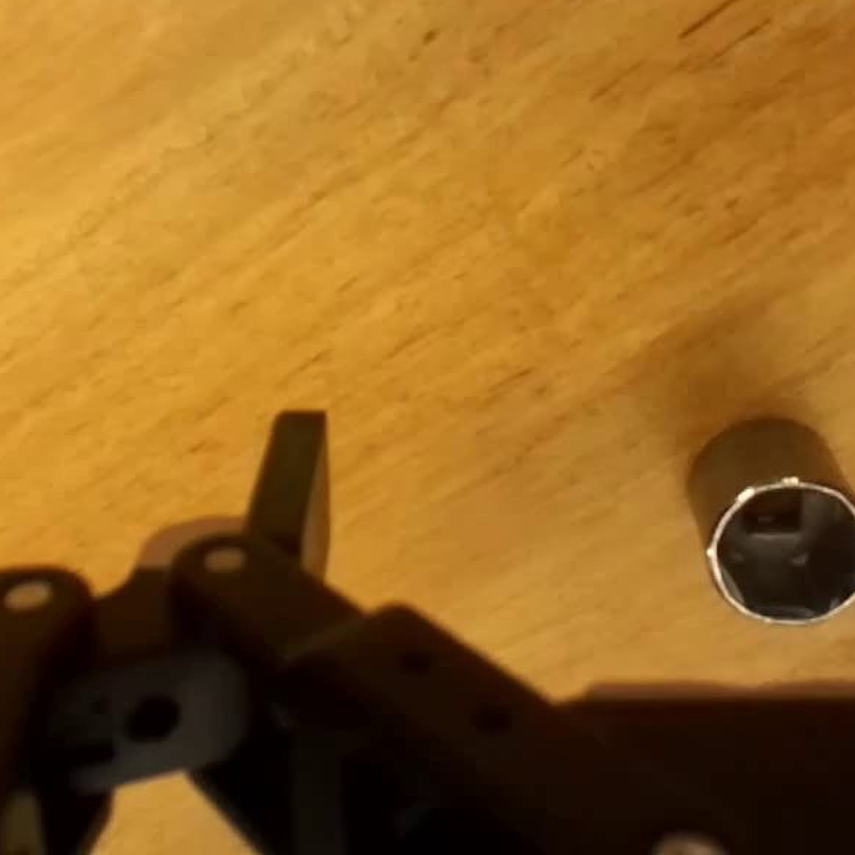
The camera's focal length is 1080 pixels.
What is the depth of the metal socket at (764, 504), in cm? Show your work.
Real size ≈ 3.7 cm
Edges: (723, 432), (829, 616)
Apparent size = √((829 - 723)² + (616 - 432)²) = 212 px
Distance = focal length × real size / apparent size = 1080 × 3.7 / 212 = 18.8 cm
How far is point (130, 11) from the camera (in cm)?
19.7
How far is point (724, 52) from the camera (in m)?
0.18
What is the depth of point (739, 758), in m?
0.09
